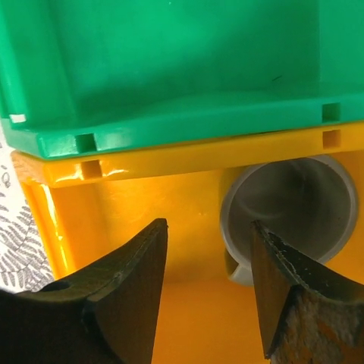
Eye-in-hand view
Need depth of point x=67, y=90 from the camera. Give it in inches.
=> 7.3 in
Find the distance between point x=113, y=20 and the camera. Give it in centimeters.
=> 17.8 cm
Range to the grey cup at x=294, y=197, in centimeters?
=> 19.7 cm
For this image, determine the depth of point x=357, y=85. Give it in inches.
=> 5.3 in
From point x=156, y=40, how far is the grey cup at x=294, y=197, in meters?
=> 0.121 m
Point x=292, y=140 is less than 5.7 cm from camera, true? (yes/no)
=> no
